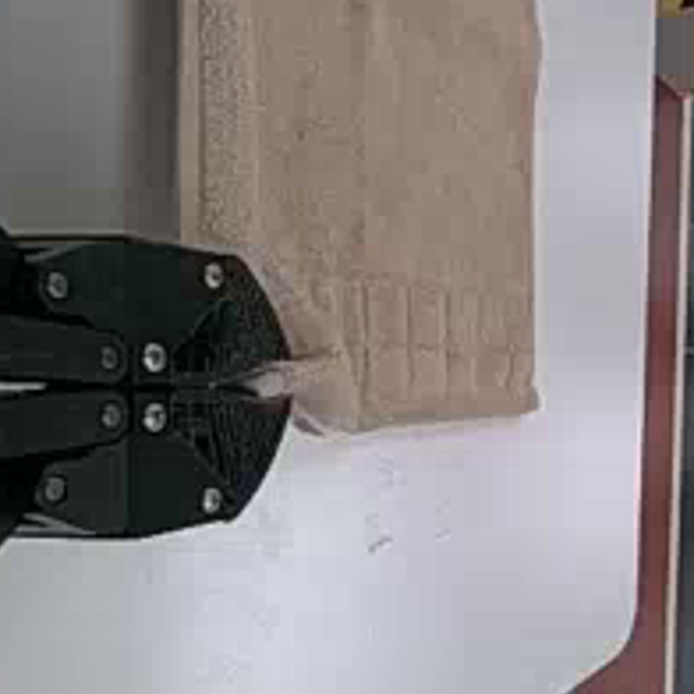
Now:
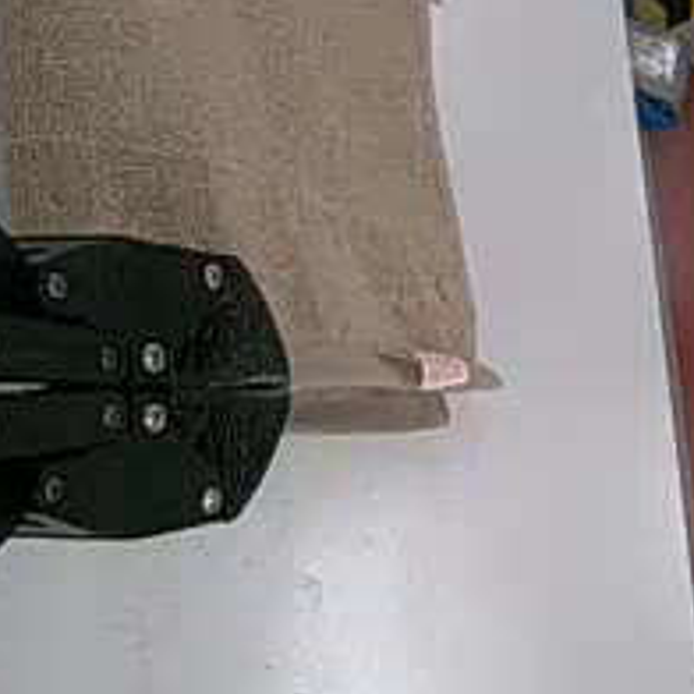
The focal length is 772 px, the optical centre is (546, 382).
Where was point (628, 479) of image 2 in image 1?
[613, 434]
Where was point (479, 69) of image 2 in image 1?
[567, 128]
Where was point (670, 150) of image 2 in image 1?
hidden
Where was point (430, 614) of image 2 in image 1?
[501, 507]
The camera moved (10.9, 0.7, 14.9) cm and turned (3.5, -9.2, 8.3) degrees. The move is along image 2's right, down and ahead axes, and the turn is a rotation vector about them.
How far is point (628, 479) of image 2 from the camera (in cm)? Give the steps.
Match in image 1: (613, 434)
Lens distortion: small
Corrected for the turn = (613, 434) rotated by (-3.5, 9.2, -8.3) degrees = (752, 464)
Disparity in x = 752 - 628 = 124 px
Pixels from centre = 752 - 546 = 206 px
Depth = (focal length × move right - pixels from centre × move ahead) / disparity = (772 × 10.9 - 206 × 14.9) / 124 = (8414.8 - 3069.4) / 124 = 5345.4 / 124 = 43.1 cm
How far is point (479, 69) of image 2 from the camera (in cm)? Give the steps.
Match in image 1: (567, 128)
Lens distortion: small
Corrected for the turn = (567, 128) rotated by (-3.5, 9.2, -8.3) degrees = (657, 167)
Disparity in x = 657 - 479 = 178 px
Pixels from centre = 657 - 546 = 111 px
Depth = (focal length × move right - pixels from centre × move ahead) / disparity = (772 × 10.9 - 111 × 14.9) / 178 = (8414.8 - 1653.9) / 178 = 6760.9 / 178 = 38.0 cm
